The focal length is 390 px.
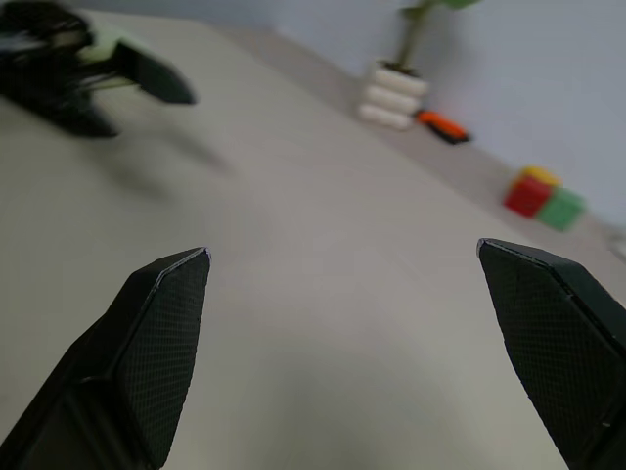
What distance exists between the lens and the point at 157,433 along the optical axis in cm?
6.8

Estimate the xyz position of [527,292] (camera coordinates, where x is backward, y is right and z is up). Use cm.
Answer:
(-8.0, 4.6, -1.2)

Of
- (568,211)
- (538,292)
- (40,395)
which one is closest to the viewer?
(40,395)

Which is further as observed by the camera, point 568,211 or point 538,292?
point 568,211

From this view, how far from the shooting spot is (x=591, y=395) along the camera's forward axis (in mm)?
62

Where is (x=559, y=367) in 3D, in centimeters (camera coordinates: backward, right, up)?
(-7.0, 4.6, -2.4)

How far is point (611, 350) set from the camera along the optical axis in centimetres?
6.0

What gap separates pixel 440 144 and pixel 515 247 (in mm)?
573

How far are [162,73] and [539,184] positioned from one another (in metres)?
0.440

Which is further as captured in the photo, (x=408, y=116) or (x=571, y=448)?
(x=408, y=116)

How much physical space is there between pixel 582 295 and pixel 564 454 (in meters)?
0.029

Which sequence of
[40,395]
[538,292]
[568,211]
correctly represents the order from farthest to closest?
[568,211], [538,292], [40,395]

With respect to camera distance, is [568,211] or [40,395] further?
[568,211]

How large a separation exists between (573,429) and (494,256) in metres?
0.040

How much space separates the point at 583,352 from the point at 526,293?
1.8cm

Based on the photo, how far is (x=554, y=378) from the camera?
0.072m

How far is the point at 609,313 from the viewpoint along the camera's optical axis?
0.063 meters

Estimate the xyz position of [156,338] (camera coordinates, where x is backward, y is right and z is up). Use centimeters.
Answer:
(-6.8, -2.7, -1.8)

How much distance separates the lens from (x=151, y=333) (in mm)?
67

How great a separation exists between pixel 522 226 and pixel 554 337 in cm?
43.4

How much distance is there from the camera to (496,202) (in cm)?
48.9

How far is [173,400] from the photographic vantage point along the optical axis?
0.246 ft

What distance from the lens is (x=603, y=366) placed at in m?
0.060
